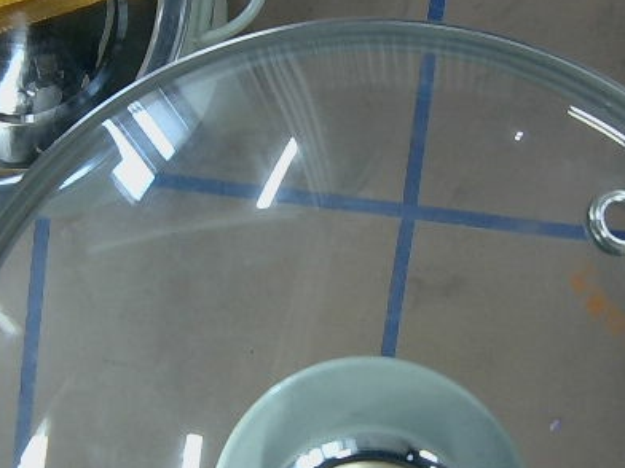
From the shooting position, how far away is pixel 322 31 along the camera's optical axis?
7.75 inches

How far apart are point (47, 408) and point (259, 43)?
0.126m

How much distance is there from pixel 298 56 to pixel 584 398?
0.379 m

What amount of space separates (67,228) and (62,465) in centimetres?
7.6

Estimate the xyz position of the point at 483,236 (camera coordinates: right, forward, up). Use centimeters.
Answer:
(11.0, 47.1, -0.2)

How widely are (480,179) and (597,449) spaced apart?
20.1cm

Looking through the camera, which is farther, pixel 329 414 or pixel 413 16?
pixel 413 16

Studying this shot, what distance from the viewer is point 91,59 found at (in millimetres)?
441

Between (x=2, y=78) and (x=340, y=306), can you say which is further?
(x=340, y=306)

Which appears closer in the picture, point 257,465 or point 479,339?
point 257,465

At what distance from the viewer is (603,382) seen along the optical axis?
0.487m

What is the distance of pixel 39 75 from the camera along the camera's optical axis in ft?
1.455

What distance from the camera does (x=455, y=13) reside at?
48.0 centimetres

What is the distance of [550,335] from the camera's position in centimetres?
47.5

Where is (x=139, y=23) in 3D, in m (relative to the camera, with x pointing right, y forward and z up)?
(-0.102, 0.436, 0.125)

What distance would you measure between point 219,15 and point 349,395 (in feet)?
0.958

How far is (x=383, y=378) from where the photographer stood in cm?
16.0

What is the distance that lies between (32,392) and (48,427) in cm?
1.3

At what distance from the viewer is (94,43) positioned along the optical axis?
0.440m

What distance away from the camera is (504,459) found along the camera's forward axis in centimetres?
15.6

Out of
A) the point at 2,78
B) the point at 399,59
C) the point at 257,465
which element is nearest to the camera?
the point at 257,465

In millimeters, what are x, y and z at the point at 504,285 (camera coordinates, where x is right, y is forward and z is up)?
(124, 475, -33)

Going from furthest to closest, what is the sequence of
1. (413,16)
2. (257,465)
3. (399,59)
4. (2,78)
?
(413,16) > (2,78) > (399,59) > (257,465)
